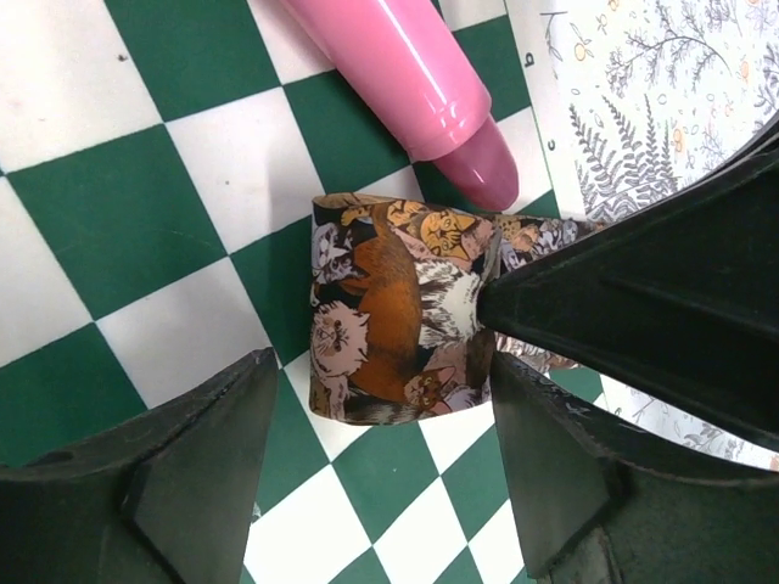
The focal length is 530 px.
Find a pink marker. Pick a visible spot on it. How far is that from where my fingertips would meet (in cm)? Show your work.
Where the fingertips would meet: at (380, 363), depth ≈ 14.9 cm
Pink marker: at (384, 39), depth ≈ 13.9 cm
Forward = object depth − fingertip depth = 13.9 − 14.9 = -1.0 cm
Right of the fingertips ≈ 0.1 cm
Down from the fingertips ≈ -8.8 cm
Total distance = √(forward² + right² + down²) = √((-1.0)² + 0.1² + (-8.8)²) = 8.9 cm
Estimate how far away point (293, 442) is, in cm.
16.1
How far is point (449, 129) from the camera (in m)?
0.157
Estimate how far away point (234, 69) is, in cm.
14.3
